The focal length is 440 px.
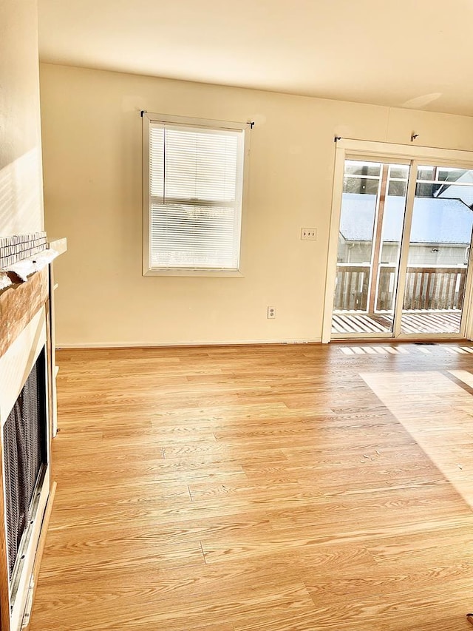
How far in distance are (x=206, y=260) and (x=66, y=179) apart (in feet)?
4.71

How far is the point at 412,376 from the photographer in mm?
3756

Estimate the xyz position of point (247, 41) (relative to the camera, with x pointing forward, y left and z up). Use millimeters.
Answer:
(3012, -74, 1877)

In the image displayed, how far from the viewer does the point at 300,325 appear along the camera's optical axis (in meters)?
4.66

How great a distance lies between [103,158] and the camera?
3891mm

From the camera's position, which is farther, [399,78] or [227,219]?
[227,219]

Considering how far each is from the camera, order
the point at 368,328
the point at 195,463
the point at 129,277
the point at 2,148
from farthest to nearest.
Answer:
the point at 368,328
the point at 129,277
the point at 195,463
the point at 2,148

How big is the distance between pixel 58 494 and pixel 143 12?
107 inches

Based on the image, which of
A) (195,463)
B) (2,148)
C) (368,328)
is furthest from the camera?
(368,328)

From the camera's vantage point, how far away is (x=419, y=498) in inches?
80.3

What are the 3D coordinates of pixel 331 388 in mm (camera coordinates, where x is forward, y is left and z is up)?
(3402, -736, -567)

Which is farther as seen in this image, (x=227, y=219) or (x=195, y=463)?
(x=227, y=219)

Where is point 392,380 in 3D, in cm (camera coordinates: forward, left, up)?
(364, -129, -54)

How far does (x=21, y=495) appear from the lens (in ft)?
4.37

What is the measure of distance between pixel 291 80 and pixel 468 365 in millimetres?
3073

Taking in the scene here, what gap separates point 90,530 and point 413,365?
3.25m

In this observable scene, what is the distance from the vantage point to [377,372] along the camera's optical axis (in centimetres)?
383

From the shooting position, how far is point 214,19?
107 inches

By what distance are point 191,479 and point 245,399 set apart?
1.07 m

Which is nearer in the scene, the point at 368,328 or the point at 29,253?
the point at 29,253

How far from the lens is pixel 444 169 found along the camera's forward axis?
4863mm

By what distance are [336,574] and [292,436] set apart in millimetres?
1043

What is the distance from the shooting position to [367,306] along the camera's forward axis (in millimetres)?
4965
